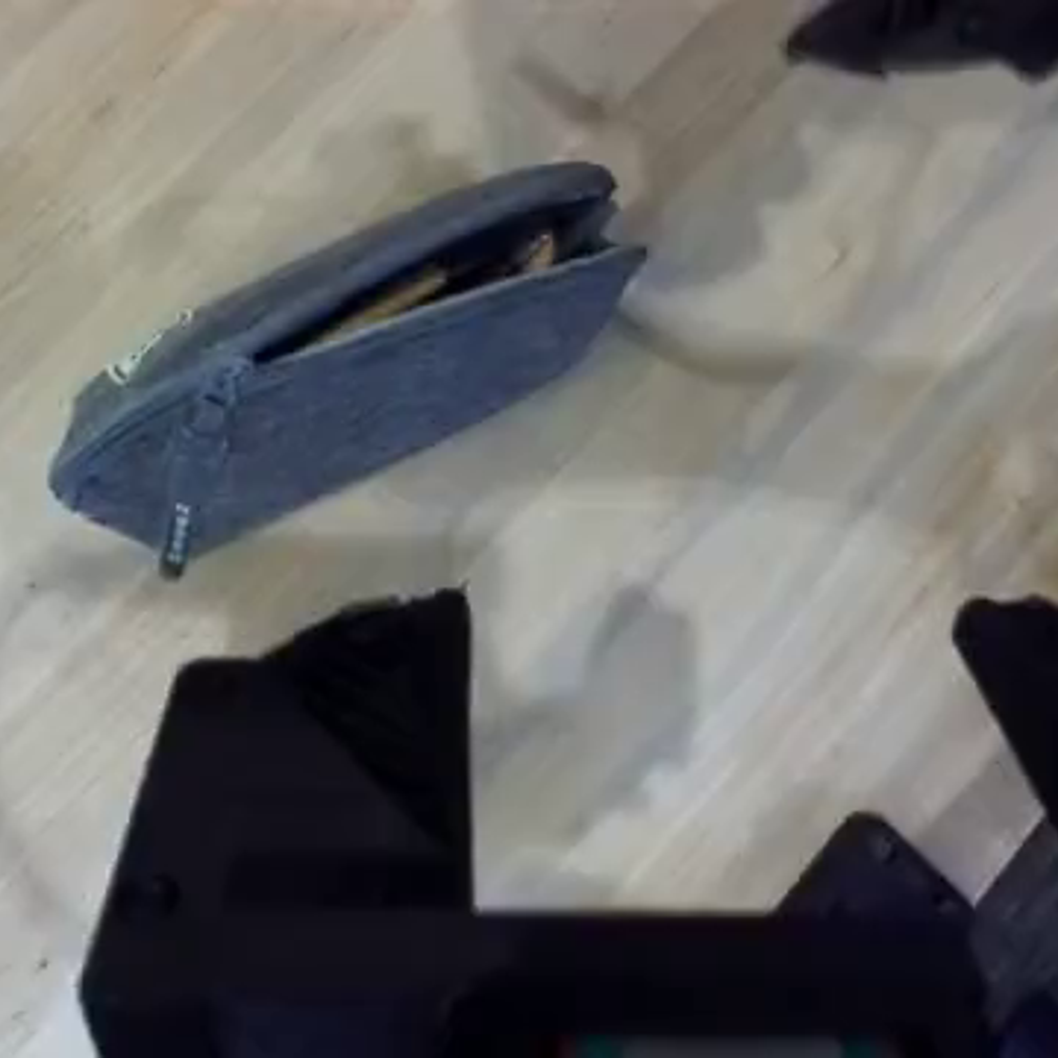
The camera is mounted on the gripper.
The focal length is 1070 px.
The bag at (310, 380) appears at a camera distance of 35.4 cm.
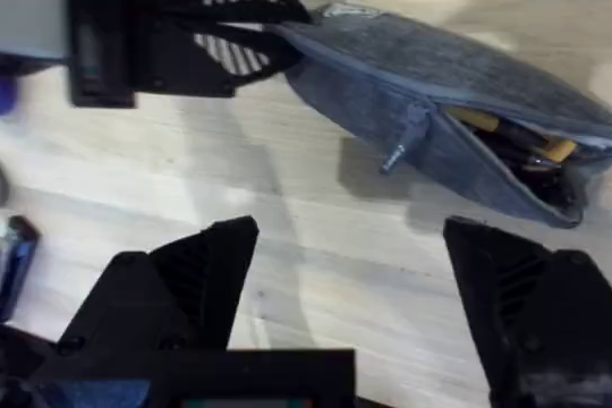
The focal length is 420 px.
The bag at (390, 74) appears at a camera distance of 22.4 cm.
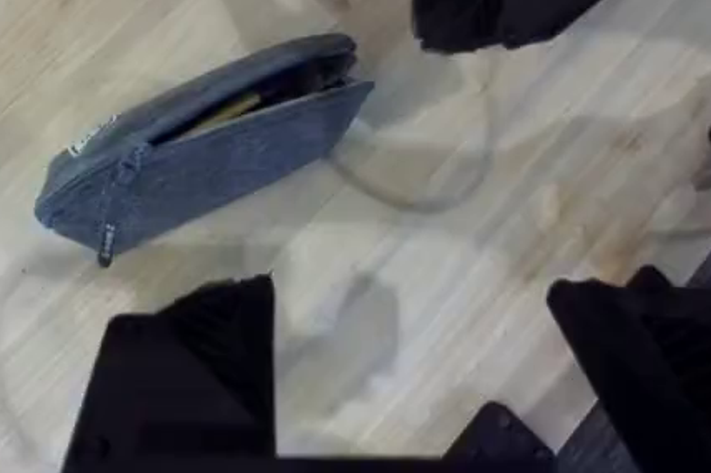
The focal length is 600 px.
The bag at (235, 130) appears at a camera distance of 35.9 cm.
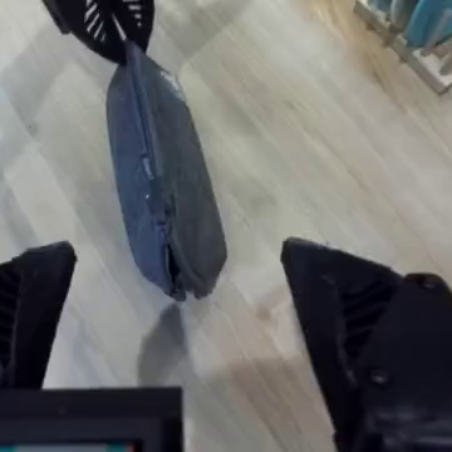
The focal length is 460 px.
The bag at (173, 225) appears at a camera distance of 34.6 cm.
